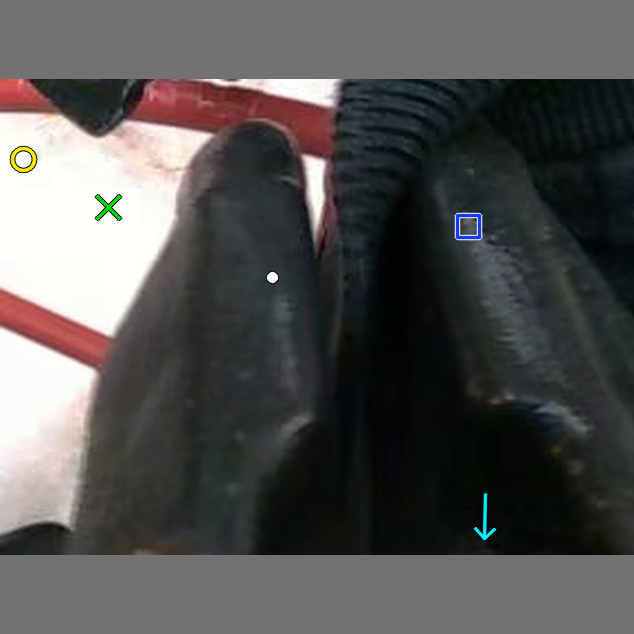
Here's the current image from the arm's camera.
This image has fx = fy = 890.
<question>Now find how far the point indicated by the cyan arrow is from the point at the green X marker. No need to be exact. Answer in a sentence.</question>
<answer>Going straight from the point at the green X marker to the point indicated by the cyan arrow covers 791 millimetres.</answer>
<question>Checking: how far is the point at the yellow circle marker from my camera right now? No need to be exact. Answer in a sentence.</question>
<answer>The range from the camera to the point at the yellow circle marker is 819 millimetres.</answer>
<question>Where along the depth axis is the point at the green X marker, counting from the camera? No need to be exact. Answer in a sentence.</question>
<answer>The distance from the camera to the point at the green X marker is 821 millimetres.</answer>
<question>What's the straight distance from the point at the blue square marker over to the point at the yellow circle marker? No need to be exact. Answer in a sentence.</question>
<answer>The segment joining the point at the blue square marker and the point at the yellow circle marker has a length of 819 millimetres.</answer>
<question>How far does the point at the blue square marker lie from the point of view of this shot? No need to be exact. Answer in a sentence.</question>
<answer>From the viewpoint of this photo, the point at the blue square marker is 66 millimetres away.</answer>
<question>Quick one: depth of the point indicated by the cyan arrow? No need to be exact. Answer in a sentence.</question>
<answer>The distance from the camera to the point indicated by the cyan arrow is 67 millimetres.</answer>
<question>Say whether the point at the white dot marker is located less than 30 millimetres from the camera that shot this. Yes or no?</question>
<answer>No.</answer>
